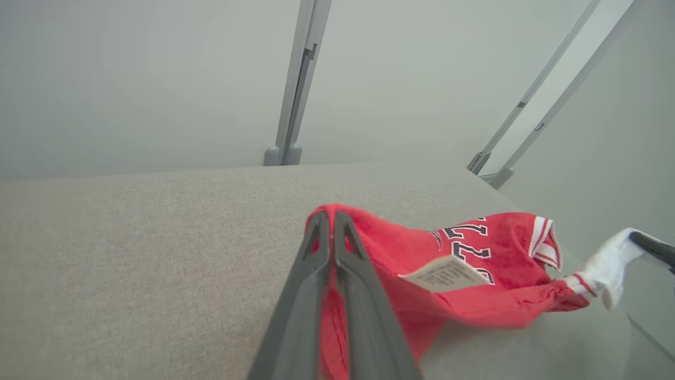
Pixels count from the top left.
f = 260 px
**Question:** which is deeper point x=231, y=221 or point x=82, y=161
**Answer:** point x=82, y=161

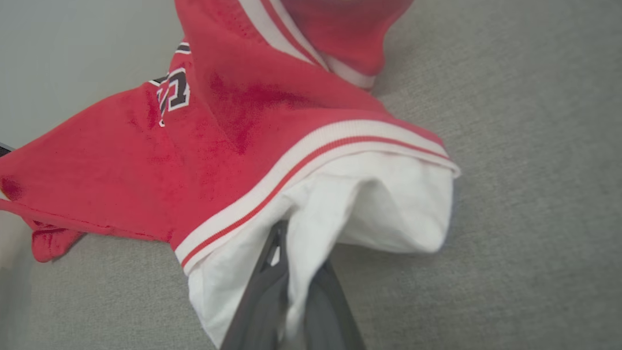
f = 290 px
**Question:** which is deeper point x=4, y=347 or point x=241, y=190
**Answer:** point x=4, y=347

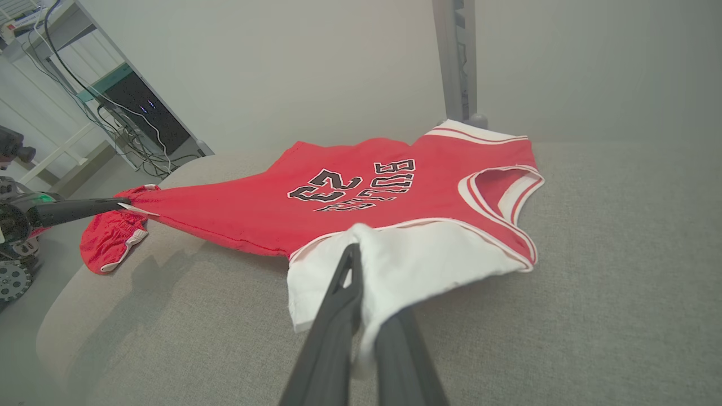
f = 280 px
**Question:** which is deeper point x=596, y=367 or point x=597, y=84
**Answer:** point x=597, y=84

